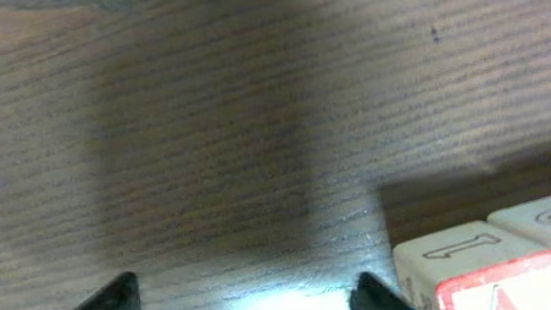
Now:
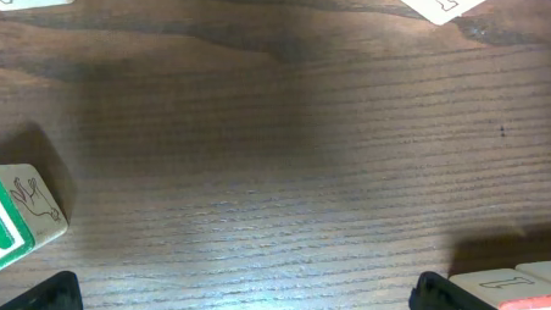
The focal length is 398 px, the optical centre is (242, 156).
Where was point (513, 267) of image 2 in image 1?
[484, 218]
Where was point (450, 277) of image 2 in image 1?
[395, 247]
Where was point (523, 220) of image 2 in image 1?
[488, 151]
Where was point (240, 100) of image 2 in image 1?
[66, 74]
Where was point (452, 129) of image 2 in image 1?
[360, 48]
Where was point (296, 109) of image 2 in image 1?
[139, 68]
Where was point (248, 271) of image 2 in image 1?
hidden
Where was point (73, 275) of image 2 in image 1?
on the gripper
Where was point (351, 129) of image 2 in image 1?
[218, 79]
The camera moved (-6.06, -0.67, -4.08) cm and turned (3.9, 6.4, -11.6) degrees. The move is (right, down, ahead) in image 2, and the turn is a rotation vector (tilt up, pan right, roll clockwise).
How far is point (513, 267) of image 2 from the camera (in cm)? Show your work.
Same point in image 1: (484, 218)
Lens distortion: small
Corrected for the turn = (484, 218) rotated by (-3.9, -6.4, 11.6) degrees = (411, 283)
Shift in x = 411 - 513 = -102 px
Pixels from centre = 411 - 242 = 169 px
Depth = (focal length * move right - pixels from centre * move ahead) / shift = (398 * (-6.06) - 169 * (-4.08)) / (-102) = (-2411.88 - (-689.52)) / (-102) = -1722.36 / (-102) = 16.9 cm
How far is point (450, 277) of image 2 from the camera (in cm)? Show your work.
Same point in image 1: (395, 247)
Lens distortion: small
Corrected for the turn = (395, 247) rotated by (-3.9, -6.4, 11.6) degrees = (325, 297)
Shift in x = 325 - 450 = -125 px
Pixels from centre = 325 - 242 = 83 px
Depth = (focal length * move right - pixels from centre * move ahead) / shift = (398 * (-6.06) - 83 * (-4.08)) / (-125) = (-2411.88 - (-338.64)) / (-125) = -2073.24 / (-125) = 16.6 cm
